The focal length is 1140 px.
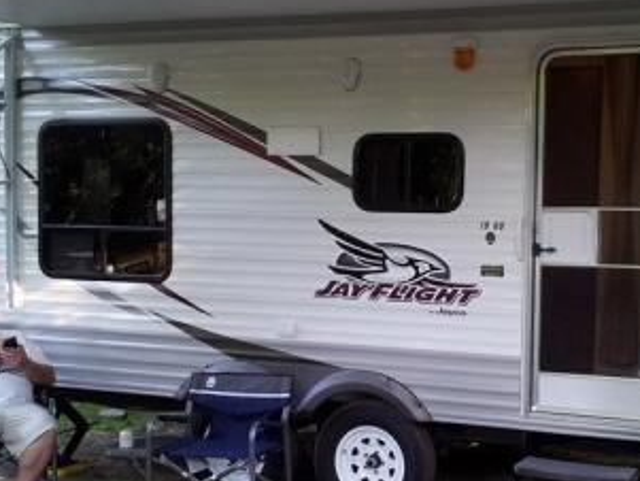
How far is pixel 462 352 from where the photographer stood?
5.39 metres

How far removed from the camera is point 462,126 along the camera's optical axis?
5.44 meters

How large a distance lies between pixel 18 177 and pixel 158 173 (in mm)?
921

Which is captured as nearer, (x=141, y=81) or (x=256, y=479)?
(x=256, y=479)

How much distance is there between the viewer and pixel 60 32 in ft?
21.6

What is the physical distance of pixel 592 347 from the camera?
5.88 metres

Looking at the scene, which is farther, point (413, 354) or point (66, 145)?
point (66, 145)

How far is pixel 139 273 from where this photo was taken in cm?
636

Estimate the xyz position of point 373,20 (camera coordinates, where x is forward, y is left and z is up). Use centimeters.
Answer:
(564, -26, 108)

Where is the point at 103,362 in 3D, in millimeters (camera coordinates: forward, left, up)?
(6418, 1192, -679)

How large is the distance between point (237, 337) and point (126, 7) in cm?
177

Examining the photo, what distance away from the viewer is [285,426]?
5.49 m

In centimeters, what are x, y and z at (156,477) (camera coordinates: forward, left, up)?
(650, 92, -134)

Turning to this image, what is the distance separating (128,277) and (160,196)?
1.57 ft

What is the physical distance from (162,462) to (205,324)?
816 mm

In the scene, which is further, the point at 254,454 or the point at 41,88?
the point at 41,88

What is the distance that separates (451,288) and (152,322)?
1.76 metres

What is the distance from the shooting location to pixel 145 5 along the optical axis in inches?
230

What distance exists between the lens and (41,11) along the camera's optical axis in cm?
621

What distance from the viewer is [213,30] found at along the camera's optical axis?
610 centimetres

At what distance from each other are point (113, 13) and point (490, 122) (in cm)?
211
